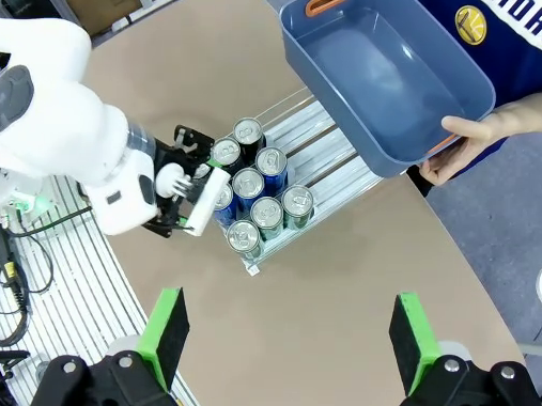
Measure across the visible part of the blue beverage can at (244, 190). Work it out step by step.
True span ≈ 4.8 cm
Opposite edges: (233, 190), (263, 190)
Apparent span = 263 − 233 = 30 px
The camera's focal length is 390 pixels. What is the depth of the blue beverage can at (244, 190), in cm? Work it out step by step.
Depth = focal length × true span / apparent span = 390 × 4.8 / 30 = 62.4 cm
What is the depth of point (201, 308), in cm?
70.5
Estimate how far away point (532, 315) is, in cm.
152.9
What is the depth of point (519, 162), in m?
1.718
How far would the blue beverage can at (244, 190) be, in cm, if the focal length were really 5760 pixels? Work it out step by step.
Depth = focal length × true span / apparent span = 5760 × 4.8 / 30 = 921.6 cm
